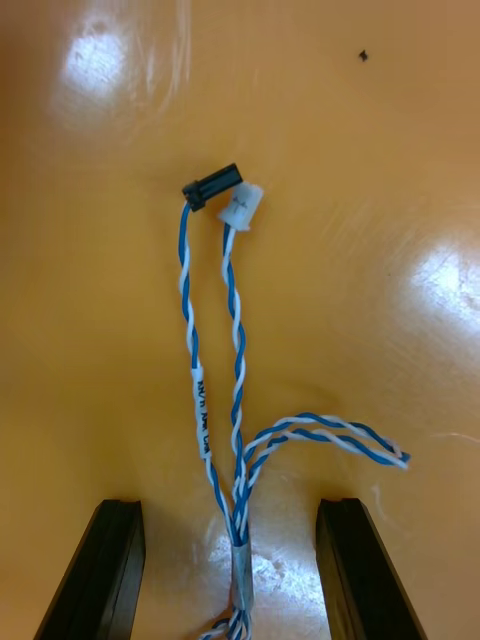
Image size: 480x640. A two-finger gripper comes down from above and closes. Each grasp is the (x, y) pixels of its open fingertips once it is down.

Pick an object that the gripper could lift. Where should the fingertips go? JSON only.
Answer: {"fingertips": [[88, 131], [346, 259]]}

